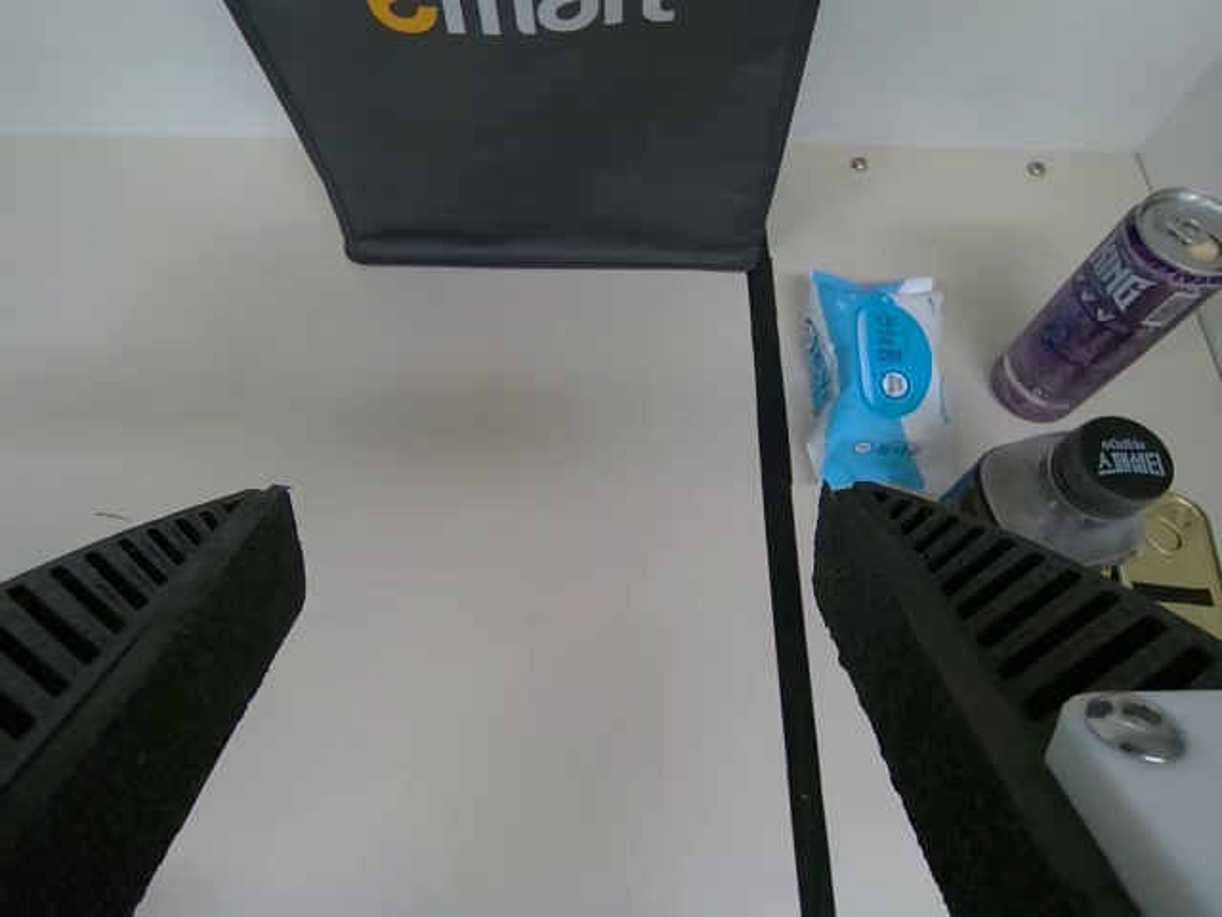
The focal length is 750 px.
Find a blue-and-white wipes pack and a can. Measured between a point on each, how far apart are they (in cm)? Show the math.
Blue-and-white wipes pack: at (871, 335), depth ≈ 44.6 cm
Can: at (1156, 266), depth ≈ 35.6 cm
Offset across the image ≈ 10.8 cm
Depth offset = 44.6 - 35.6 = 9.0 cm
Distance = √(offset across the image² + depth offset²) = √(10.8² + 9.0²) = 14.1 cm
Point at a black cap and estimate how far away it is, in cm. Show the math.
Location: (1114, 467)
Opposite edges: (1067, 499), (1156, 435)
Span in the image = √((1156 - 1067)² + (499 - 435)²) = 110 px
Physical span ≈ 4.2 cm
Depth = focal length × physical span / span in the image = 750 × 4.2 / 110 = 28.6 cm
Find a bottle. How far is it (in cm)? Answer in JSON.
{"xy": [1072, 491], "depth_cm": 30.4}
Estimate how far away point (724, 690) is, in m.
0.420
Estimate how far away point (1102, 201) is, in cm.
57.9
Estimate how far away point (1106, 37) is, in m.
0.519
